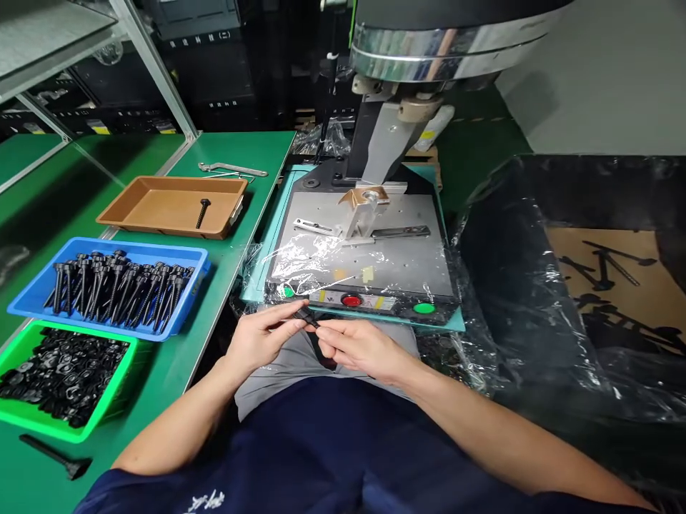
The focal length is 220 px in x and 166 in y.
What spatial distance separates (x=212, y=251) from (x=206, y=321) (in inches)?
8.56

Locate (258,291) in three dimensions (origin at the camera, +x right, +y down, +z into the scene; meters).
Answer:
(-0.206, 0.116, 0.526)

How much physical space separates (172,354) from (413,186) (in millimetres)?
781

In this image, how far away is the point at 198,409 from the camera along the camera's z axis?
230mm

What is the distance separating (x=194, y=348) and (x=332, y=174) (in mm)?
698

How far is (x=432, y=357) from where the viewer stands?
0.542m

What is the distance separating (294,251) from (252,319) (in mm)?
278

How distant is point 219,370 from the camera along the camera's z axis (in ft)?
0.844

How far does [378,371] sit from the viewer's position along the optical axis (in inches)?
10.86

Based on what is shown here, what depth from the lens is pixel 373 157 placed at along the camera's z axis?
33.0 centimetres

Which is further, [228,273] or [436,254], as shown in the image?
[436,254]

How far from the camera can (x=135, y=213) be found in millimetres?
519

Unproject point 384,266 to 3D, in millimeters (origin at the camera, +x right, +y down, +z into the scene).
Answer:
(79, 26, 510)

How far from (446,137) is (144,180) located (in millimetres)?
2427

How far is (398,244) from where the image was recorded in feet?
1.841

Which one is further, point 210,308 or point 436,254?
point 436,254

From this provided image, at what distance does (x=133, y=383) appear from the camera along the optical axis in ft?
1.015

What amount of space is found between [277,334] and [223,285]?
0.250 metres

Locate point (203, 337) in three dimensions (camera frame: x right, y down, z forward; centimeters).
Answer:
(-26.8, 21.3, 38.0)

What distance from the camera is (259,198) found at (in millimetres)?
619
